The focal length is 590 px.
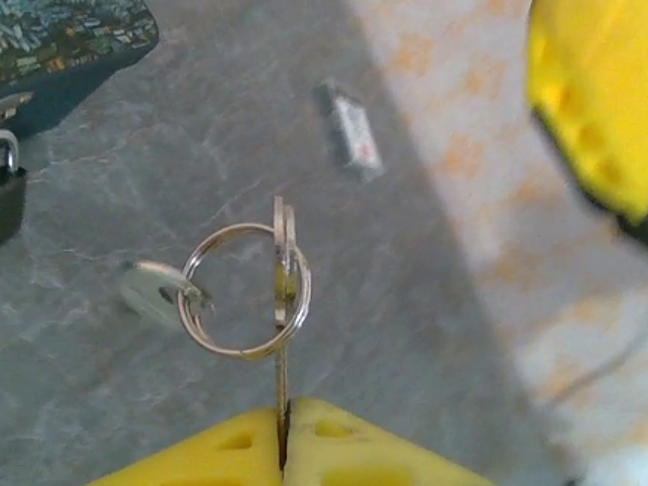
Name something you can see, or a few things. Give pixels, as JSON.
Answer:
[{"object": "wire ring", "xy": [207, 324]}, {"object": "small silver key", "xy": [289, 268]}]

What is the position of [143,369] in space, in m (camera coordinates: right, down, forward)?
(-0.082, 0.057, 0.262)

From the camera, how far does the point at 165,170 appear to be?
0.324 metres

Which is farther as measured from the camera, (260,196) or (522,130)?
(522,130)

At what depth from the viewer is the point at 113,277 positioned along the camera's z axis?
268 mm

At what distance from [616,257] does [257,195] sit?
43.5cm

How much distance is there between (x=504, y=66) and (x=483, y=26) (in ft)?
0.176

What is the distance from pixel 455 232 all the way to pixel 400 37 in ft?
0.831

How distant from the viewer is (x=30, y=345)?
22.3 cm

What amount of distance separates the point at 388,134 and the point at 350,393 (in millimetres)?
329

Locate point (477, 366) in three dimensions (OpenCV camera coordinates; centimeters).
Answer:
(14.8, 11.9, 58.1)

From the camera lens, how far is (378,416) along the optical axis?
0.404 metres

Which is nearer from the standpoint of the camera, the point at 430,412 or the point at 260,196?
the point at 260,196

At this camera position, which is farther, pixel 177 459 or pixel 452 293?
pixel 452 293

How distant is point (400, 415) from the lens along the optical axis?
0.429 m

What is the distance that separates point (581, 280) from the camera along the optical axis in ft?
2.157

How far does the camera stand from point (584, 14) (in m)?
0.131

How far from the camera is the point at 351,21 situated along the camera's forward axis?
67.8 cm
